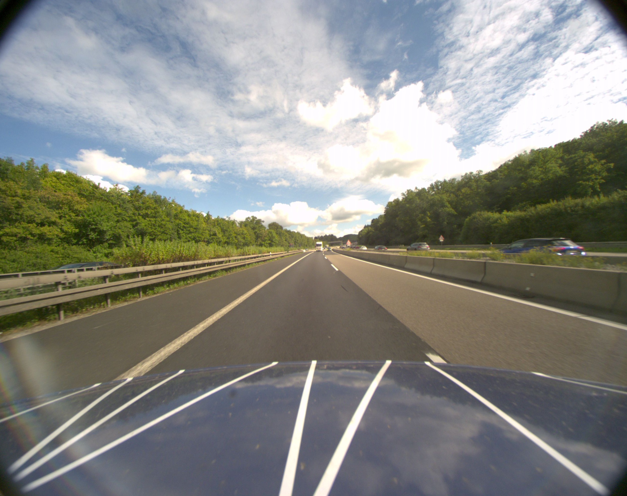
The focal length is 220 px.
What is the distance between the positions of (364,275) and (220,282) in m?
8.03

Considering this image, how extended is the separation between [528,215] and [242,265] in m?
47.1

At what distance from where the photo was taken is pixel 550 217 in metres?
33.4

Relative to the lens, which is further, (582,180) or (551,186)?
(551,186)

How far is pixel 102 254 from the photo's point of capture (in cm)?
2599

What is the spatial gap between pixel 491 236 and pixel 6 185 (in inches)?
2721

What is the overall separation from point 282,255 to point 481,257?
33116 millimetres

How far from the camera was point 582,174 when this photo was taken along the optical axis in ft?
207

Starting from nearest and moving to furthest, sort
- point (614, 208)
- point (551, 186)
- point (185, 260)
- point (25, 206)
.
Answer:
point (185, 260)
point (25, 206)
point (614, 208)
point (551, 186)

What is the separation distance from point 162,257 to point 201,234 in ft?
135

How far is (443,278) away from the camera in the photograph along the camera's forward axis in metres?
10.4

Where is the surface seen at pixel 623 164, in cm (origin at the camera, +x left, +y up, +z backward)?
(-8342, 2313, -5952)

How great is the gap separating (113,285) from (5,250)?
76.1 feet

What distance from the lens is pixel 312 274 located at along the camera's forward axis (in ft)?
46.6

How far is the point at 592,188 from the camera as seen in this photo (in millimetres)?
62442

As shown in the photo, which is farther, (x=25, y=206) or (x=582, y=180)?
(x=582, y=180)

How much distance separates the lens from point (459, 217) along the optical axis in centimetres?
7800

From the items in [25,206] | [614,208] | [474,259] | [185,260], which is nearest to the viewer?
[474,259]

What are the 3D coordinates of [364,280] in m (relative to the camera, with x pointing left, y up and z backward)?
(-2.46, -1.50, -10.89)

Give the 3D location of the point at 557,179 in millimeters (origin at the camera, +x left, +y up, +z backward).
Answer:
(-73240, 21462, -66429)

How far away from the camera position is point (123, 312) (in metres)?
6.50

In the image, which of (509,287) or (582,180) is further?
(582,180)

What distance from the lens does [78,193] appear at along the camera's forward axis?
26.4 metres
